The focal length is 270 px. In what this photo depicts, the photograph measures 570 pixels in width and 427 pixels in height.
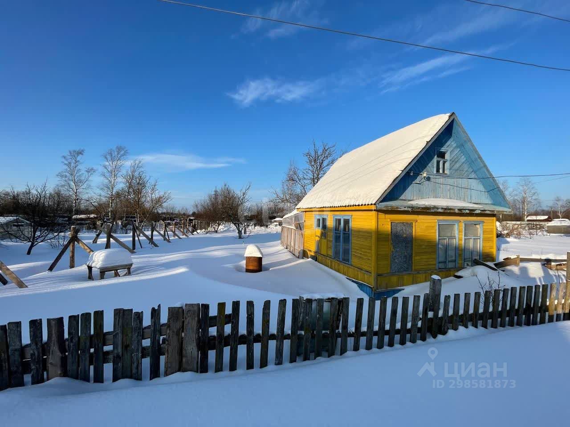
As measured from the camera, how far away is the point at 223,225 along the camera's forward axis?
46281mm

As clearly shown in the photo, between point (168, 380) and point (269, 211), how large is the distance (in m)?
69.6

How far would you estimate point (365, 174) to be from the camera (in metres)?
11.4

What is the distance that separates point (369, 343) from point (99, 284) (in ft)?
23.9

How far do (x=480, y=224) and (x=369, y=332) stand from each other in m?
9.79

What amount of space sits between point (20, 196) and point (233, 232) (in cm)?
2131

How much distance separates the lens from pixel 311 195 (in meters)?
16.7

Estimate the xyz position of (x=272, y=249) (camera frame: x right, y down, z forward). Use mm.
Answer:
(-886, 2595, 19531)

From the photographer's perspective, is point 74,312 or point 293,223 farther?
point 293,223

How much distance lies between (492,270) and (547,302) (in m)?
4.35

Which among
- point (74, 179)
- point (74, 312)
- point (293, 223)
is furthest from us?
point (74, 179)

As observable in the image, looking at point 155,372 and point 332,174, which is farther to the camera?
point 332,174

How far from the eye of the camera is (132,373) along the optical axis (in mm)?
3160

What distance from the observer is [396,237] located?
9.36 meters

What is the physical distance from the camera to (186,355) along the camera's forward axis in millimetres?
3293

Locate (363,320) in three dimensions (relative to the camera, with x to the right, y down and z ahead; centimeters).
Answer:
(201, 275, 690)

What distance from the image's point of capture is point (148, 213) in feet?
97.9

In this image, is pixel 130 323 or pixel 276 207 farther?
pixel 276 207

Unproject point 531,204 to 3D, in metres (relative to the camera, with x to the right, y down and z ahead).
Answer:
(58.07, -2.05, 63.69)

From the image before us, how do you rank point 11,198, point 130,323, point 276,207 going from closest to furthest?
point 130,323 → point 11,198 → point 276,207

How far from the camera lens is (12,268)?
11578 millimetres

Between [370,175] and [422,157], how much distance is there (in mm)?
1920

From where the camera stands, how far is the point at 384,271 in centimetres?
914
